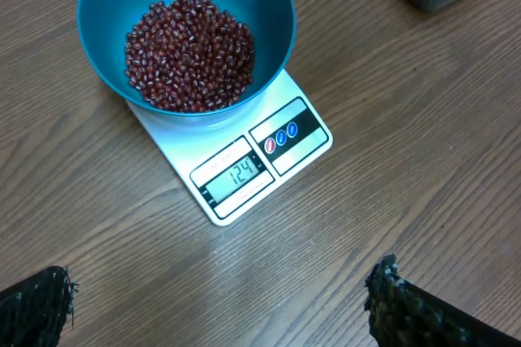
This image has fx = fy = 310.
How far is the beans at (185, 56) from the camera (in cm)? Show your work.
Actual size ≈ 11.9 cm
Edges: (125, 56), (254, 56)
Size in pixels = 254 − 125 = 129 px
Distance from the camera = focal length × actual size ÷ size in pixels = 310 × 11.9 ÷ 129 = 28.6 cm
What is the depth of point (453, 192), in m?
0.338
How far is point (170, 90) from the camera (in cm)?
27.6
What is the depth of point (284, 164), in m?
0.312
